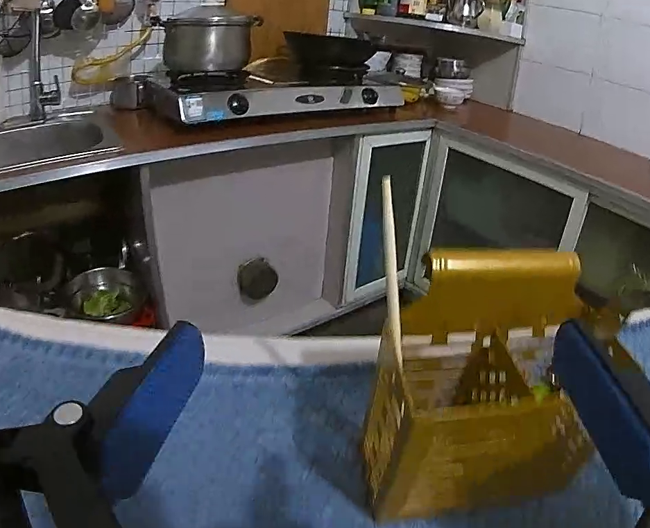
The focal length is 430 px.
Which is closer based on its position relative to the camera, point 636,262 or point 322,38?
point 636,262

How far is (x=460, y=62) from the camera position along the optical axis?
63.80 inches

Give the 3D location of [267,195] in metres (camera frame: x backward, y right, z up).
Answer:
(-1.125, -0.154, 0.180)

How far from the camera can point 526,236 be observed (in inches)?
45.63

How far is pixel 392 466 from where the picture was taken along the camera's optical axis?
21.5 centimetres

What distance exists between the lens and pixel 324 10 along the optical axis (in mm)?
1433

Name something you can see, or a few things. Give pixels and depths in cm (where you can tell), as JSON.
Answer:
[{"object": "blue fluffy mat", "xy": [238, 526], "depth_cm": 24.0}, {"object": "counter", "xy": [585, 152]}, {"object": "corner shelf", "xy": [446, 28], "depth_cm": 136.2}, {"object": "stove", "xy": [273, 97], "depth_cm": 99.4}, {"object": "sink", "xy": [16, 145], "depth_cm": 80.1}, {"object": "yellow slotted utensil holder", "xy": [474, 443], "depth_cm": 19.9}]

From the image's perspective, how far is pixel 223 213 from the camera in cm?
106.4

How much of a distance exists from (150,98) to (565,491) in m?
1.24

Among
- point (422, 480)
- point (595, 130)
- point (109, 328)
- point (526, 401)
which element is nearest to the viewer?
point (526, 401)

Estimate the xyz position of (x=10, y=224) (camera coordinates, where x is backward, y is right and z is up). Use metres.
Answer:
(-0.752, -0.696, 0.056)

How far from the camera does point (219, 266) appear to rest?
1.13 metres

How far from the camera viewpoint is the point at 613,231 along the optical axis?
93.7 centimetres

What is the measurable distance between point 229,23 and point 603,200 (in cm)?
104.4

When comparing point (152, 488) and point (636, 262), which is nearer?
point (152, 488)

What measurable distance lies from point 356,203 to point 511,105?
0.91m

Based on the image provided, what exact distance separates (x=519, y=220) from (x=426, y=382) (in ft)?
3.43

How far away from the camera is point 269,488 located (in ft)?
0.88
